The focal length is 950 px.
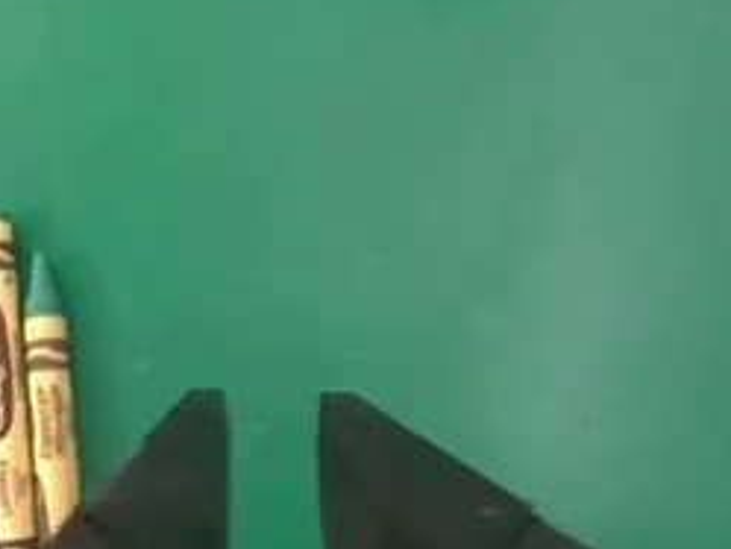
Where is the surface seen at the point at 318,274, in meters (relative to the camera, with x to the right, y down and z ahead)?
(-0.010, 0.000, 0.194)

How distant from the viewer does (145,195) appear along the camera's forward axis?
7.76 inches

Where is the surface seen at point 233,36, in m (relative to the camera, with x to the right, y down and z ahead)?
(-0.029, -0.051, 0.204)

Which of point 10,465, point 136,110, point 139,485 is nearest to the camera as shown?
point 139,485

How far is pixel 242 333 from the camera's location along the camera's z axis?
0.192 meters

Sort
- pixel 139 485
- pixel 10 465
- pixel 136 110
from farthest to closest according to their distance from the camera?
1. pixel 136 110
2. pixel 10 465
3. pixel 139 485

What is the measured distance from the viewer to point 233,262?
0.194 m

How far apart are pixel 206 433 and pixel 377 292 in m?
0.104

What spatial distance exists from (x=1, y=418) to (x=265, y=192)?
0.232ft

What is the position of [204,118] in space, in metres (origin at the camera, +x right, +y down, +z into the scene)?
(-0.035, -0.033, 0.200)

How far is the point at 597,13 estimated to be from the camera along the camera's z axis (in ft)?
0.670

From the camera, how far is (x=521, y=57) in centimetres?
20.3

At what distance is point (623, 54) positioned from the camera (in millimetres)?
203

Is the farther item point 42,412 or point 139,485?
point 42,412

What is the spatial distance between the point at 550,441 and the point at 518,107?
67mm

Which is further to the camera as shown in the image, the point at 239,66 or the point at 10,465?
the point at 239,66

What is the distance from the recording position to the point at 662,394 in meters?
0.190

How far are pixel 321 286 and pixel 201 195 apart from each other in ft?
0.104

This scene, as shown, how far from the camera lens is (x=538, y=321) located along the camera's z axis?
19.2 centimetres

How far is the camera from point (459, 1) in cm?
20.5

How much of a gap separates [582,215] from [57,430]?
0.112 m

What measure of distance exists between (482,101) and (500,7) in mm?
21

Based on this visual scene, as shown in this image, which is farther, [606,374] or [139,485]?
[606,374]
